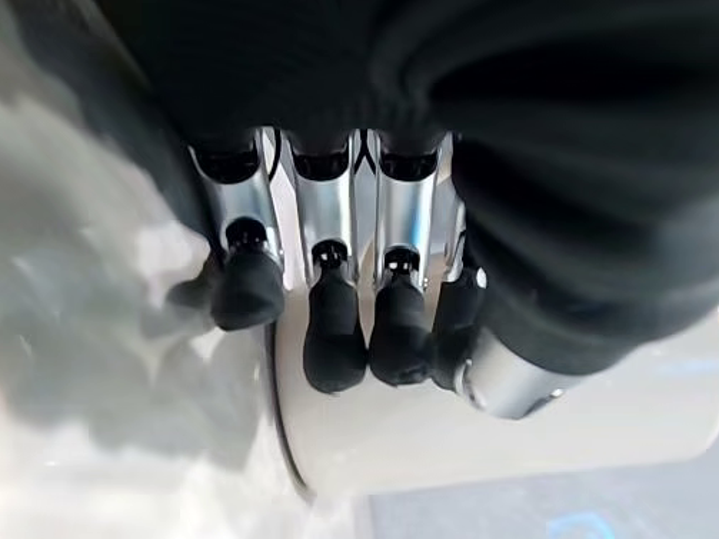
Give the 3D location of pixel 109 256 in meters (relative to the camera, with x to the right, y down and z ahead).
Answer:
(-0.043, -0.002, 0.078)

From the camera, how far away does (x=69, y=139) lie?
7.1cm

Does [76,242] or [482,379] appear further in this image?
[482,379]

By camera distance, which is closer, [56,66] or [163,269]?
[56,66]

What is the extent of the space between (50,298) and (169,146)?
4.9cm

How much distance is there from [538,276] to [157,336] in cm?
7.3

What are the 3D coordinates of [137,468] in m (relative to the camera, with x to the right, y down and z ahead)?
(-0.040, 0.036, 0.078)

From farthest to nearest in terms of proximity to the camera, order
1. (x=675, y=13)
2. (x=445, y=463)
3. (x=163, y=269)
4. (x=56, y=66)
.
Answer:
(x=445, y=463) → (x=163, y=269) → (x=56, y=66) → (x=675, y=13)

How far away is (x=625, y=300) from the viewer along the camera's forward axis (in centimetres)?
6.2

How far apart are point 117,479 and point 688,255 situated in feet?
0.297

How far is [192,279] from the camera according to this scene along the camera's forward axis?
10.8 cm

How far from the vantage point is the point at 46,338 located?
0.063 m

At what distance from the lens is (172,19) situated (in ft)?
0.221

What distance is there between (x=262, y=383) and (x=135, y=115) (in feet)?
0.287

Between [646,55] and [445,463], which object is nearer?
[646,55]

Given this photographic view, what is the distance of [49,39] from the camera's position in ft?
0.228

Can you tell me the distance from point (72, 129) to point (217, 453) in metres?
0.078

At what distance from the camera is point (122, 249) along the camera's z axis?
0.268 ft

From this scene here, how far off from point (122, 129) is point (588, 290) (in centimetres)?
8.4

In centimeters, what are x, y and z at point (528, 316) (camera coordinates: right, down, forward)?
(2.9, 0.8, 7.5)

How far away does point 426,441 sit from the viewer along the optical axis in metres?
0.153

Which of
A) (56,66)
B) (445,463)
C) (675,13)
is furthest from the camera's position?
(445,463)

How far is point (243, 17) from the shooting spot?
65mm
